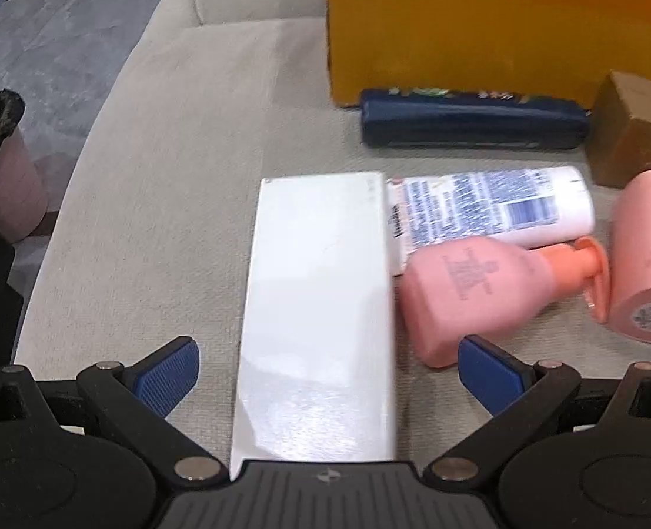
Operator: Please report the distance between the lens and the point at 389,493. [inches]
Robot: 2.2 in
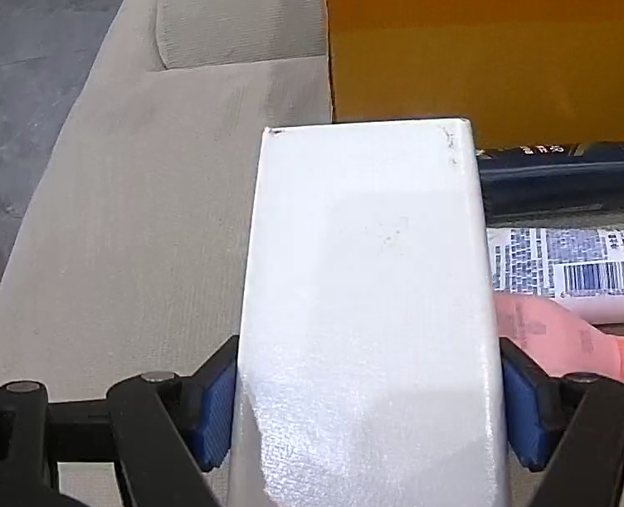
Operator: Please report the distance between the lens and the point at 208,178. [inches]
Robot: 12.6 in
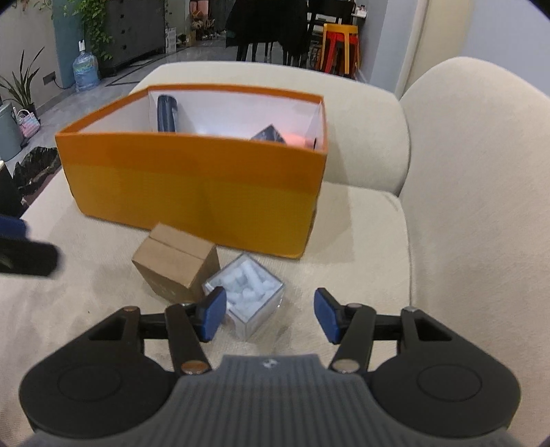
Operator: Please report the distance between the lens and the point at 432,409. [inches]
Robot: 1.4 in
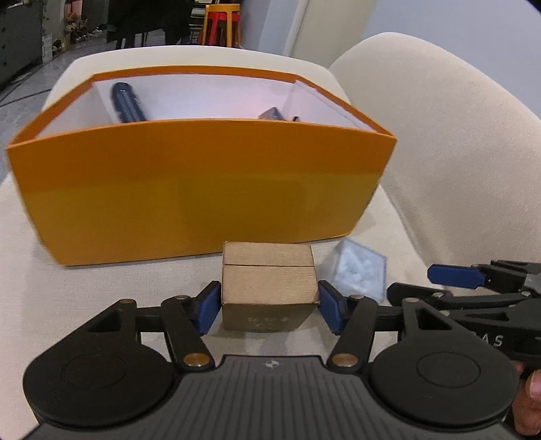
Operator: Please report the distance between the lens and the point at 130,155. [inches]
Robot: 5.0 in
